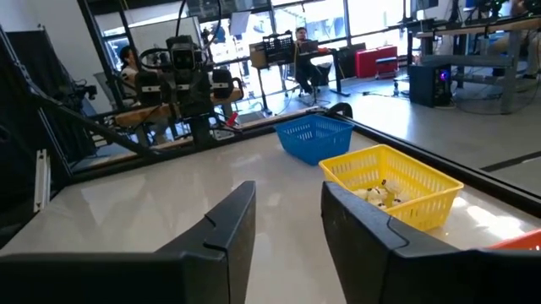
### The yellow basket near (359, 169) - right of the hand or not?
yes

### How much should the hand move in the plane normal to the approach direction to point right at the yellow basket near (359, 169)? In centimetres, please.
The gripper should go 12.7 cm right and 11.7 cm down.

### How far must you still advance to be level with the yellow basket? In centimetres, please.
I'd say 29.0 cm.

